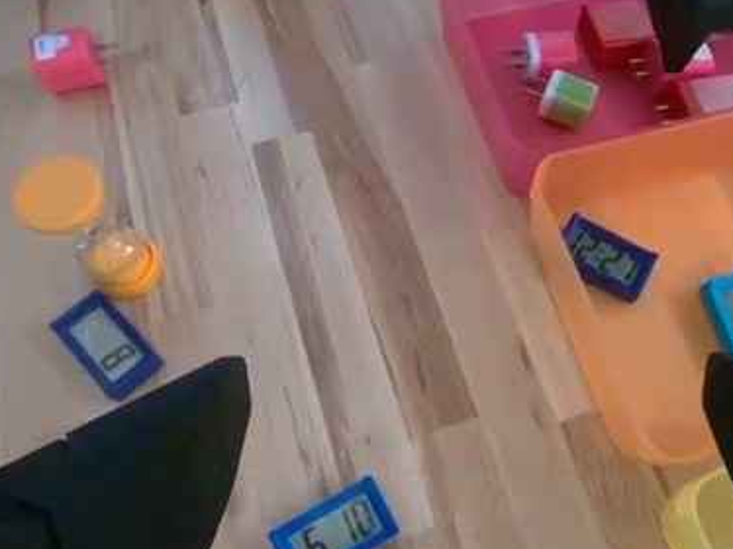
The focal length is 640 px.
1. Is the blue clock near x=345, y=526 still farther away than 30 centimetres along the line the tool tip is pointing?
no
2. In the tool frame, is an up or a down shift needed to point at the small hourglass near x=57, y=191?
down
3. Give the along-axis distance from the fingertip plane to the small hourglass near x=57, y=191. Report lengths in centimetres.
around 21.7 centimetres
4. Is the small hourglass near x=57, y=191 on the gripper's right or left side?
left
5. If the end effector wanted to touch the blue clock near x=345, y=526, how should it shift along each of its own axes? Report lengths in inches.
left: 2.2 inches, down: 7.7 inches and forward: 6.9 inches
